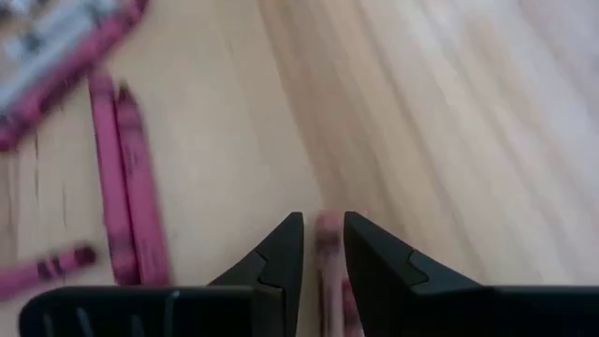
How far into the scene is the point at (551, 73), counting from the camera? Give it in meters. About 0.159m.
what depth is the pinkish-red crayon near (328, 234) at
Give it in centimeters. 11.7cm.
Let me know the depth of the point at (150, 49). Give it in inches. I'd estimate 5.4in.
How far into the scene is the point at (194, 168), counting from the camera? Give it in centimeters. Around 12.1cm.
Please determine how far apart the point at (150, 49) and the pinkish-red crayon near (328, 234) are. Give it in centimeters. My estimate is 11.3cm.
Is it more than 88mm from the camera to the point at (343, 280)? yes
